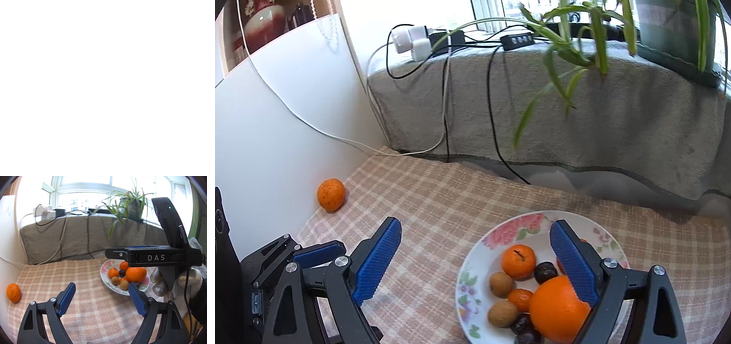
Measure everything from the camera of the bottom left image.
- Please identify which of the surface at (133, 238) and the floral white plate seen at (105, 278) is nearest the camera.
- The floral white plate seen at (105, 278).
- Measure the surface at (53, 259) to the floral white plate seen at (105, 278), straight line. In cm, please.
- 27.1 centimetres.
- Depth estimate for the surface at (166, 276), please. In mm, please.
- 100 millimetres.
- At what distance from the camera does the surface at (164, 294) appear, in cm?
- 10.1 centimetres.
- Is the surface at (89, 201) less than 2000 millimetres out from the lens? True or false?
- True.
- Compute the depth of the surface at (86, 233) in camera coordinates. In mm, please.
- 319 millimetres.
